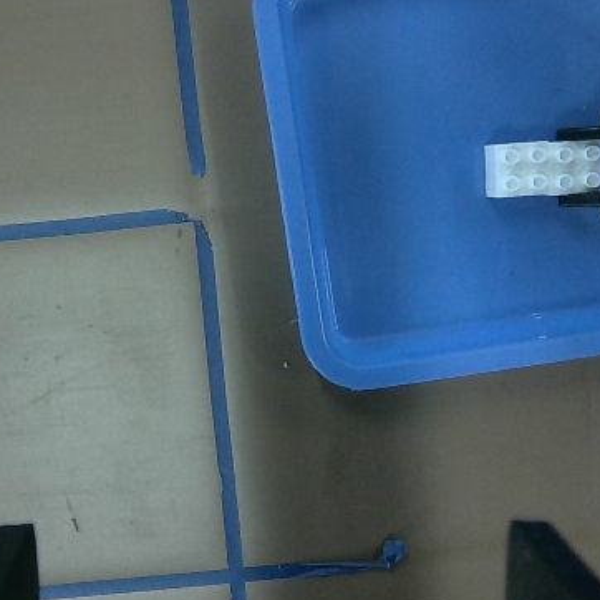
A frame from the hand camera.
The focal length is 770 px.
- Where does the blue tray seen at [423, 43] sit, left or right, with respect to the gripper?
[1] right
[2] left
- [1]
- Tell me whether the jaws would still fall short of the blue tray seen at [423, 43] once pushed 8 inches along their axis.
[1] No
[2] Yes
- [2]
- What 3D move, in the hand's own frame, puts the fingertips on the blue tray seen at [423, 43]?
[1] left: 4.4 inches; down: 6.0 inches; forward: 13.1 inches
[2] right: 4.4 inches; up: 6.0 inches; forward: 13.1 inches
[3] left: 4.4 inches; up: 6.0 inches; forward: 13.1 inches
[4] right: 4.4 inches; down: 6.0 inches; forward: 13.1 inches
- [2]
